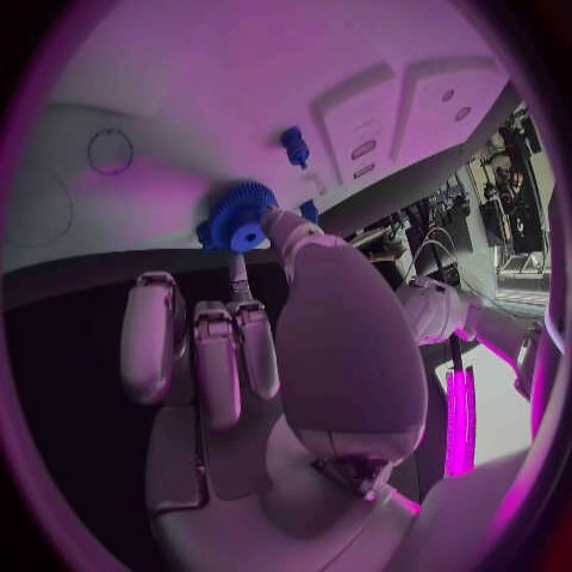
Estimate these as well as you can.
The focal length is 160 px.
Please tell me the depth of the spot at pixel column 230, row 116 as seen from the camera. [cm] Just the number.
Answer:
5.9
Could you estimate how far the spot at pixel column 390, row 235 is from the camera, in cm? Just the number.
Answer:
130.3
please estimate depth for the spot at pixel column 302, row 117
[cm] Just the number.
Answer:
7.4
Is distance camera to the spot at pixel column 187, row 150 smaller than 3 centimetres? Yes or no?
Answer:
No
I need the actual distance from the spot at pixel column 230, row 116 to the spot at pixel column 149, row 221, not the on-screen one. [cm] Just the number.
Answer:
8.5
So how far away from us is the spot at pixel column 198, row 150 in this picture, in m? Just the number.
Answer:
0.068
